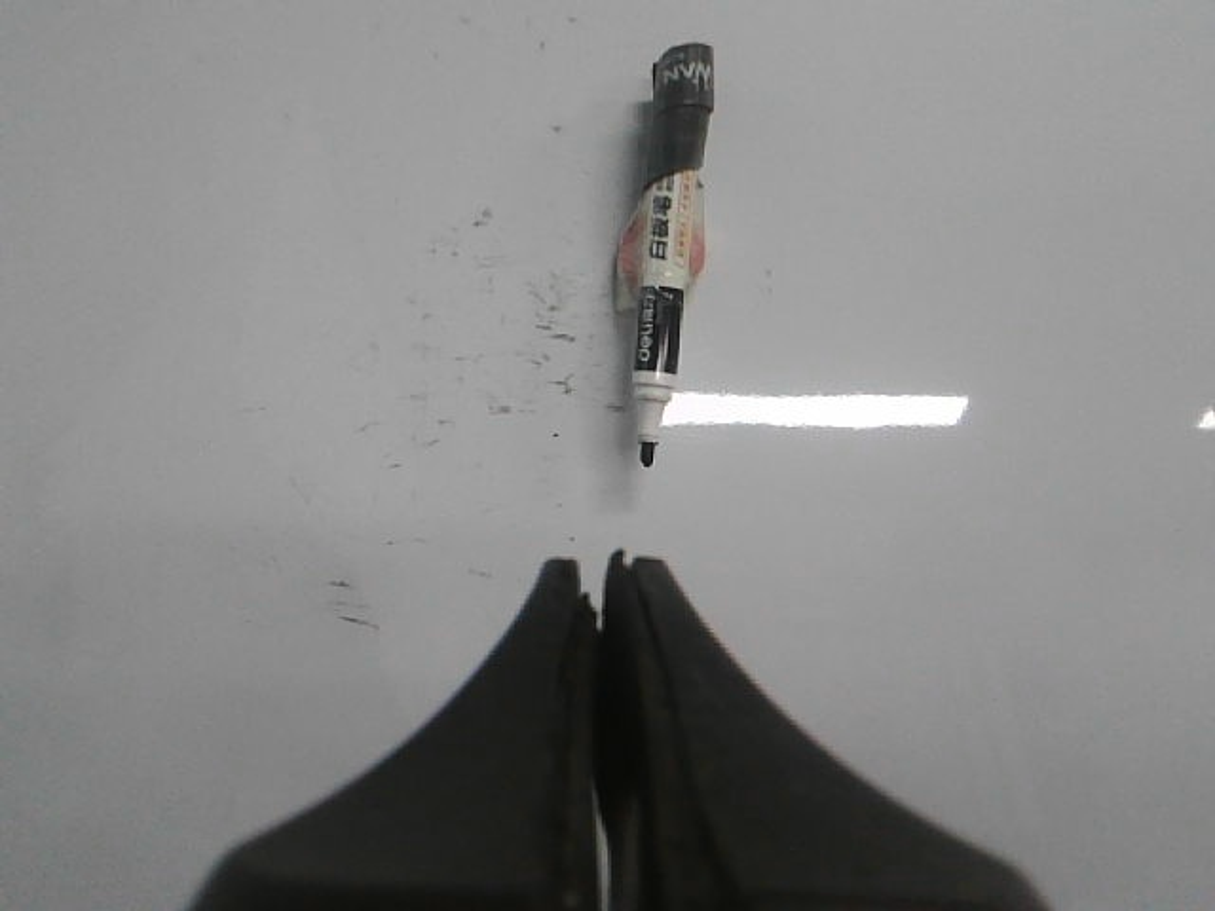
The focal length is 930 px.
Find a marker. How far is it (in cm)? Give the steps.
Location: (659, 260)
Edges: (635, 398), (701, 43)
Apparent size = sqrt((701 - 635)**2 + (398 - 43)**2) = 361 px
True size ~ 11.7 cm
Distance from the camera = focal length * true size / apparent size = 930 * 11.7 / 361 = 30.1 cm
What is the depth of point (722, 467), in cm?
32.3
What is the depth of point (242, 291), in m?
0.324
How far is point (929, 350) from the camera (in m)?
0.326
